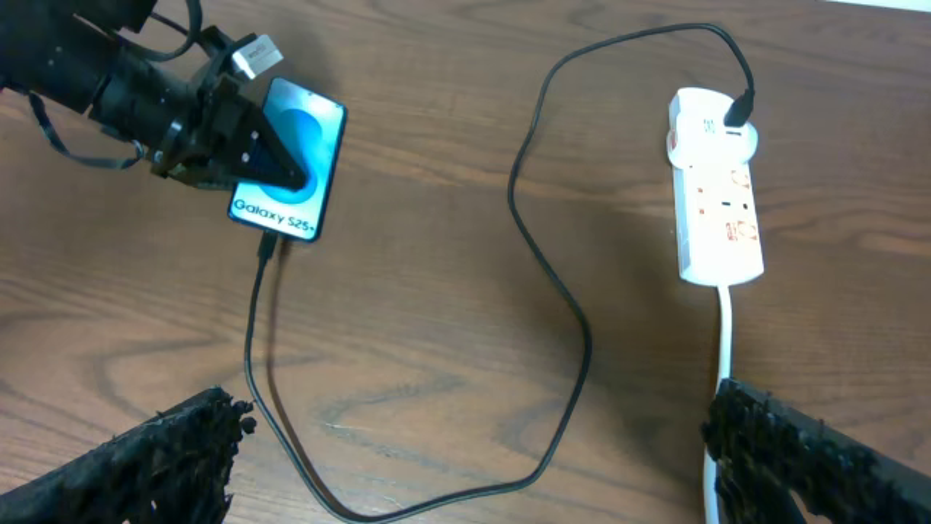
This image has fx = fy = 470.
[request] If you cut the photo vertically between the phone and the white adapter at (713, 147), would the white adapter be on the right-hand piece?
[reply] yes
[request] To slide the white adapter until it touches the phone, which way, left or right, must the white adapter be pushed as seen in the image?
[reply] left
